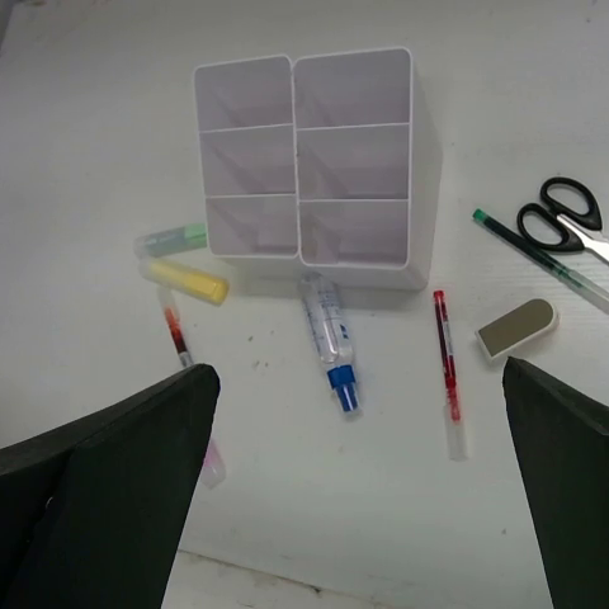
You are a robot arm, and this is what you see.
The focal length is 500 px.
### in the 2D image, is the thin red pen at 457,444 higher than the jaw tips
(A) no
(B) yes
(A) no

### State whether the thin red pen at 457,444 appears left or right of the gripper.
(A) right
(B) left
(A) right

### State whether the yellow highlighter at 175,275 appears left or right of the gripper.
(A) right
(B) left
(B) left

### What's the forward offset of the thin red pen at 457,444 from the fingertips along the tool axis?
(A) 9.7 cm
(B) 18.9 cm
(A) 9.7 cm

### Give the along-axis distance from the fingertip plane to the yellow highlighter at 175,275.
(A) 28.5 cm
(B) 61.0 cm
(A) 28.5 cm

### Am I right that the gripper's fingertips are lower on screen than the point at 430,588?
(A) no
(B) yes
(A) no

